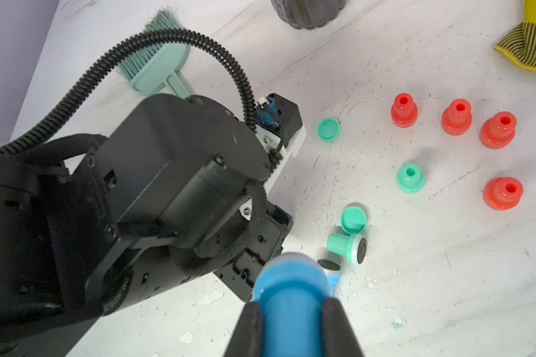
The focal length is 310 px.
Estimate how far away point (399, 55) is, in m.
0.355
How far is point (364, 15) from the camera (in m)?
0.388
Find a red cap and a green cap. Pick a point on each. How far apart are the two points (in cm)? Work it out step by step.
Red cap: pixel (457, 113), depth ≈ 27.9 cm
Green cap: pixel (412, 178), depth ≈ 27.7 cm
Gap in the image plane ≈ 6.9 cm
Depth gap = 27.9 - 27.7 = 0.2 cm
Total distance = √(gap in the image plane² + depth gap²) = √(6.9² + 0.2²) = 6.9 cm
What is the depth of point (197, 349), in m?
0.339
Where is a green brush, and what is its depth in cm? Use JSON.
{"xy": [150, 67], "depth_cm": 48.9}
